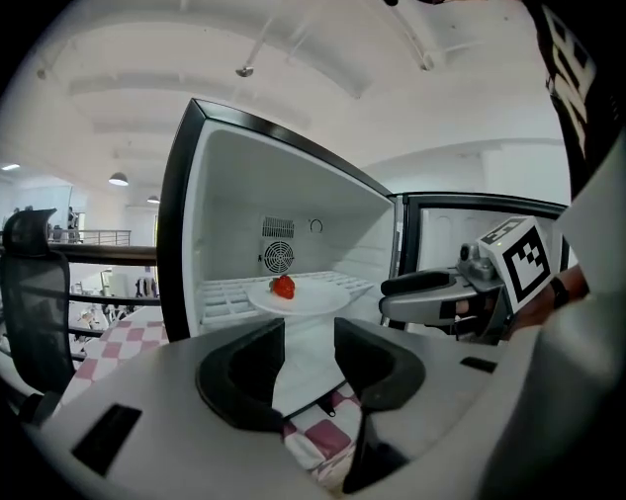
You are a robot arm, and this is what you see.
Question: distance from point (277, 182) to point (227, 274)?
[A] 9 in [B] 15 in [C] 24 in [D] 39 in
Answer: A

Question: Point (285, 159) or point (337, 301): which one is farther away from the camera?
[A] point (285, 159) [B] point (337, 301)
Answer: B

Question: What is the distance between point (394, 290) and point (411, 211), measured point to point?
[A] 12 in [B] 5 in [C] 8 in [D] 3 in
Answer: C

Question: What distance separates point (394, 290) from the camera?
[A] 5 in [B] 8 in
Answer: B

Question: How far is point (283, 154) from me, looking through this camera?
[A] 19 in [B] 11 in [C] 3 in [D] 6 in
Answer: D

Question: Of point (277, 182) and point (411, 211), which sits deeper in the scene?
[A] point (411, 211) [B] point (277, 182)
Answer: A

